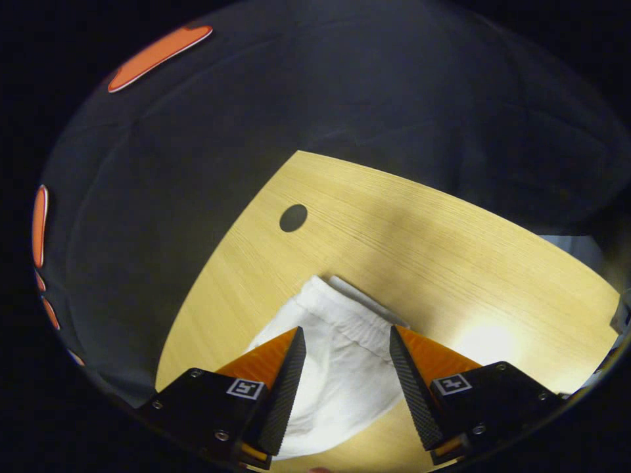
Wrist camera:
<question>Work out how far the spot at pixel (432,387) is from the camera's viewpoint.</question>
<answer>Approximately 0.055 meters.</answer>
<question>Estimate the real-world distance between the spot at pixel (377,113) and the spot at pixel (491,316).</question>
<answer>Close to 0.466 meters.</answer>
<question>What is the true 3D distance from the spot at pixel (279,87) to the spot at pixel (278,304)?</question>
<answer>It comes to 0.388 meters.</answer>
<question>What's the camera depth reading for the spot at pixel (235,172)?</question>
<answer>The camera is 0.334 meters from the spot at pixel (235,172).</answer>
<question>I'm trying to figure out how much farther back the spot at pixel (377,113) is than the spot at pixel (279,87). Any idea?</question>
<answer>Looks like 0.109 meters.</answer>
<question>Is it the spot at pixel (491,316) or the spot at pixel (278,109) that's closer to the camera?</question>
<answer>The spot at pixel (491,316) is closer to the camera.</answer>
